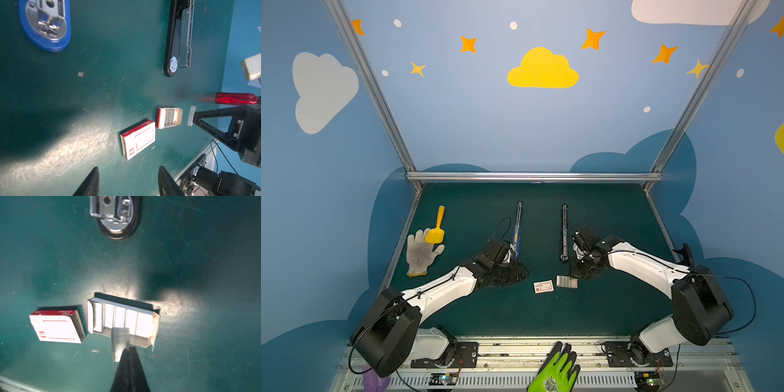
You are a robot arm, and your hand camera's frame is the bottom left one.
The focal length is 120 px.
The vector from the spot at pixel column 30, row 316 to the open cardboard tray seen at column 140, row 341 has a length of 14.6 centimetres.
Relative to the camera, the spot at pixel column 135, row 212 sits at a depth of 9.3 centimetres.
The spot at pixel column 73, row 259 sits 12.8 centimetres from the camera.
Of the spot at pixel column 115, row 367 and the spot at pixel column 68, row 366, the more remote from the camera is the spot at pixel column 68, row 366.
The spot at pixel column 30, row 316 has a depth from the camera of 16.1 centimetres.
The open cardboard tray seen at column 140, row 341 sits 14.8 centimetres from the camera.
